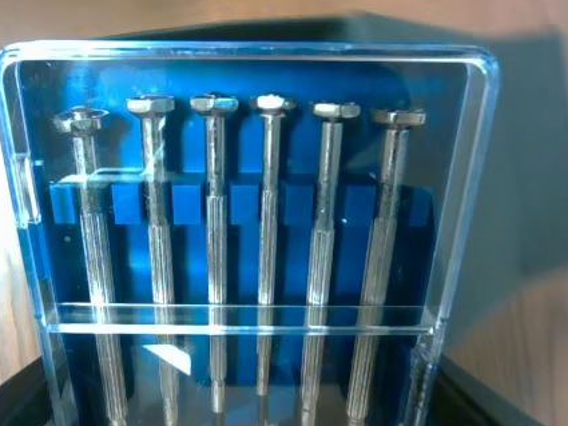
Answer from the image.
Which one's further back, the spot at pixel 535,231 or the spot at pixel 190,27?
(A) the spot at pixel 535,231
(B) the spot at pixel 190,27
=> (A) the spot at pixel 535,231
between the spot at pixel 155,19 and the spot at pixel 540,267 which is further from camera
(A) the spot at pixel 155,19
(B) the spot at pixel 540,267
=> (B) the spot at pixel 540,267
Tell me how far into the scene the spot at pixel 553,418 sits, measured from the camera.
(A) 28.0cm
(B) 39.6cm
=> (B) 39.6cm
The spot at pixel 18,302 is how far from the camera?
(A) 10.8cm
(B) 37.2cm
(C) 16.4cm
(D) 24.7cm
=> (D) 24.7cm
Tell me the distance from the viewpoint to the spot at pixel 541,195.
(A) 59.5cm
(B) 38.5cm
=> (B) 38.5cm
